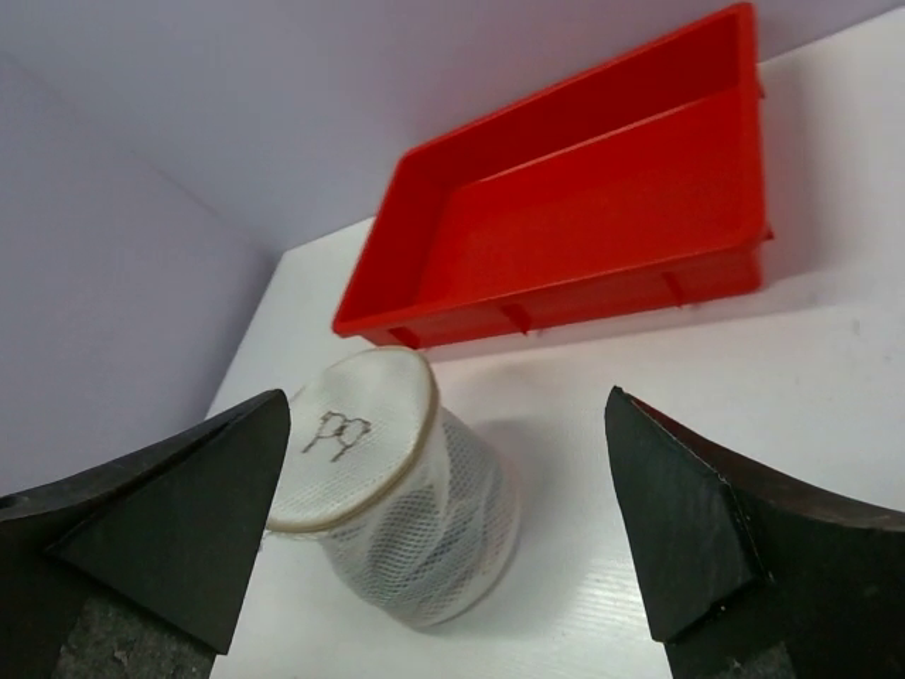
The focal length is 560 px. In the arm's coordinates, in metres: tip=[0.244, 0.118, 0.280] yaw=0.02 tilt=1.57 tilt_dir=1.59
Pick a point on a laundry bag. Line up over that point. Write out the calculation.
Laundry bag: at (396, 495)
Spot straight below the gripper: (735, 614)
Gap right in the picture ≈ -0.152 m
Gap up in the picture ≈ 0.064 m
Picture right, in the arm's axes = (cos(yaw), sin(yaw)) = (cos(0.02), sin(0.02)) = (1.000, 0.020)
Picture up, in the arm's axes = (-sin(yaw), cos(yaw)) = (-0.020, 1.000)
Move = gap right * picture right + gap up * picture up = -0.152 * (1.000, 0.020) + 0.064 * (-0.020, 1.000) = (-0.153, 0.061) m
Target = tip + move = (0.244, 0.118) + (-0.153, 0.061) = (0.091, 0.179) m
Length of the move = sqrt((-0.153)^2 + 0.061^2) = 0.165 m
Lined up before moving (within 0.02 m)? 0.165 >= 0.02, so no
